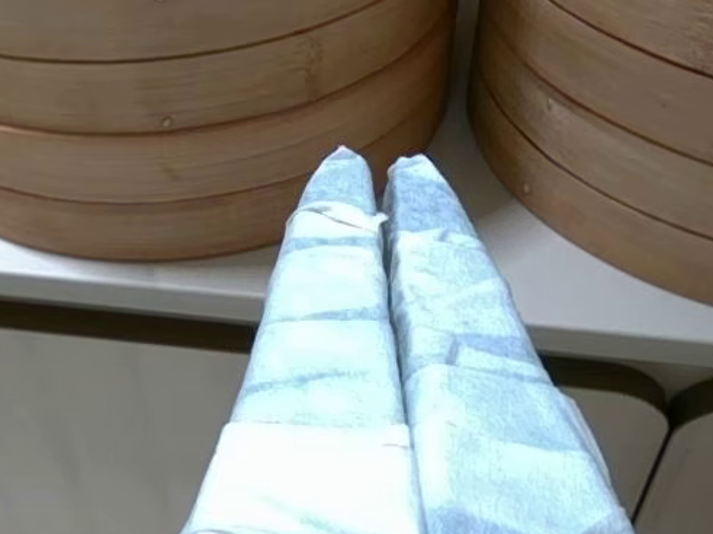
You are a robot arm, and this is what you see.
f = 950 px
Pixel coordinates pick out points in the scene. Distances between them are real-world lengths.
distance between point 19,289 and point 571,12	24.9 centimetres
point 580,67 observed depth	34.9 centimetres
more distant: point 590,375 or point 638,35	point 590,375
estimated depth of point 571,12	34.2 centimetres
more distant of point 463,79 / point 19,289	point 463,79
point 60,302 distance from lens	41.3 centimetres
